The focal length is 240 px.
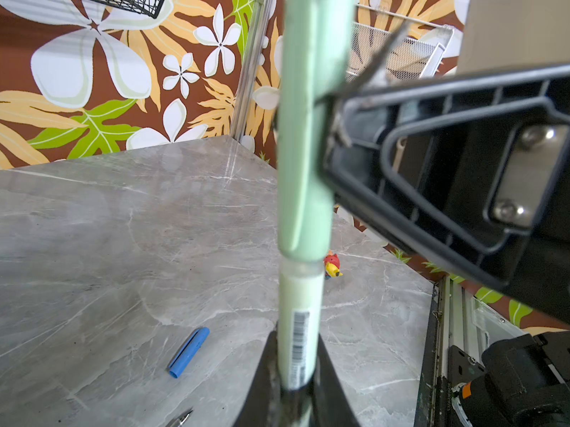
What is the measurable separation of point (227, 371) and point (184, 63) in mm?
586

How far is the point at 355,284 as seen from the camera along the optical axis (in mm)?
479

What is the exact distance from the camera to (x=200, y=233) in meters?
0.446

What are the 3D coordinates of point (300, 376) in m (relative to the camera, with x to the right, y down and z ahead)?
(0.005, 0.044, 0.069)

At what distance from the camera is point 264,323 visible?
1.182 ft

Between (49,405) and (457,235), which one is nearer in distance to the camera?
(457,235)

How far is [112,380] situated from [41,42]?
456mm

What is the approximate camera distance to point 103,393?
0.827 ft

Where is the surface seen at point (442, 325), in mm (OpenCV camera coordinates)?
(318, 211, 475)

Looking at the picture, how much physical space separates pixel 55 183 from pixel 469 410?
0.714m

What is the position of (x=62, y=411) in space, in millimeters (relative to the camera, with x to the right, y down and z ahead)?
(-208, 174, 234)

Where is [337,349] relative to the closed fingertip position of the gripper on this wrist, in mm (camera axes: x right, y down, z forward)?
(79, 144, 272)

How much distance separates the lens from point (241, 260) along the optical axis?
430 mm

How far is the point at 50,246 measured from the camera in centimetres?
34.2

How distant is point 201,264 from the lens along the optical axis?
1.305 ft

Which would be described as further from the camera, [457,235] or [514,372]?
[514,372]

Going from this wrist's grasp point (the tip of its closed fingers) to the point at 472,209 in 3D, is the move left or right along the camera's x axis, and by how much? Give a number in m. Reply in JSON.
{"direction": "right", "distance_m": 0.058}

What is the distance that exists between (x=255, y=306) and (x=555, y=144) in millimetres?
366

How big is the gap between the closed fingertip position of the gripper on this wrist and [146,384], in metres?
0.261

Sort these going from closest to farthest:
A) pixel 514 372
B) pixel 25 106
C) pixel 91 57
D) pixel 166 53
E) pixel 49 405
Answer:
pixel 49 405
pixel 514 372
pixel 25 106
pixel 91 57
pixel 166 53

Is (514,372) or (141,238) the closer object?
(514,372)

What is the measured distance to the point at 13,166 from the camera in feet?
1.393

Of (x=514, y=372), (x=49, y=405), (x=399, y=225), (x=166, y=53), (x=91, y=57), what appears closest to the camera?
(x=399, y=225)

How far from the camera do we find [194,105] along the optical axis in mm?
637

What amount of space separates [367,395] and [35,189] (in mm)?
587

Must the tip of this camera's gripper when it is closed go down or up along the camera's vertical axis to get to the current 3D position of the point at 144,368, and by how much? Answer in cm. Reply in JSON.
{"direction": "down", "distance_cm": 11.2}

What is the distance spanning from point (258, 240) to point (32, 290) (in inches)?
12.19
